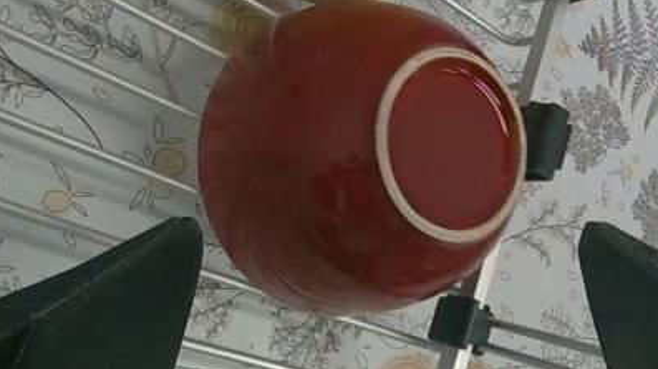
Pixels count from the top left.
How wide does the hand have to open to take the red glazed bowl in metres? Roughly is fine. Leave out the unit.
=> 0.10
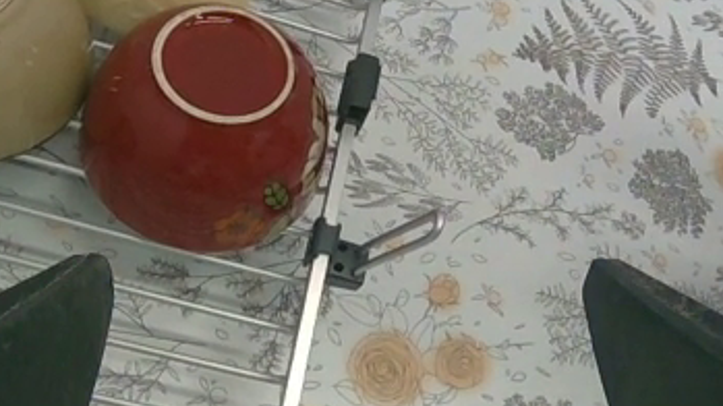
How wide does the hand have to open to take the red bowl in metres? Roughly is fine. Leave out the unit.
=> 0.10
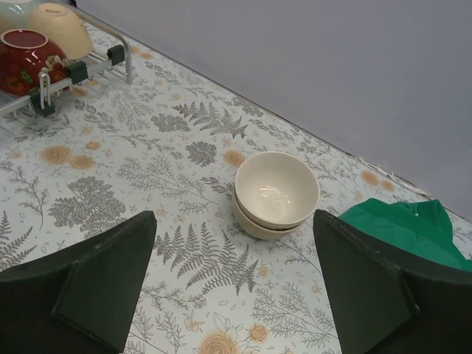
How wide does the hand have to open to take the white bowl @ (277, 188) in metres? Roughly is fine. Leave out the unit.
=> 0.11
